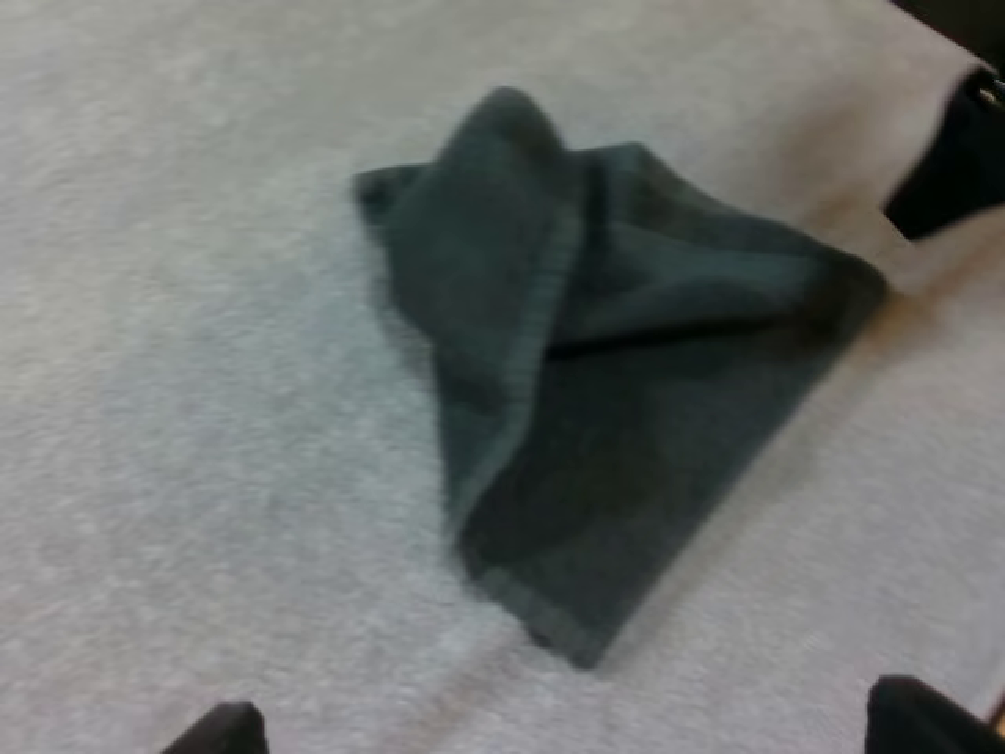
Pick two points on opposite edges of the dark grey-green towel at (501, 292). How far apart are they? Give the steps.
Physical span ≈ 22.8 cm
Endpoints: (357, 179), (735, 478)
Span in pixels = √((735 - 357)² + (478 - 179)²) = 482 px
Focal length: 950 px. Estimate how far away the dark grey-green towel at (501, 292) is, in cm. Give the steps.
Depth = focal length · physical span / span in pixels = 950 · 22.8 / 482 = 44.9 cm
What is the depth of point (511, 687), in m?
0.36
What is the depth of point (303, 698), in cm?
34.9
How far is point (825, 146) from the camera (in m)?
0.52
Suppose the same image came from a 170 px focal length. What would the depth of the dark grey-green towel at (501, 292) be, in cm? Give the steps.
Depth = focal length · physical span / span in pixels = 170 · 22.8 / 482 = 8.0 cm
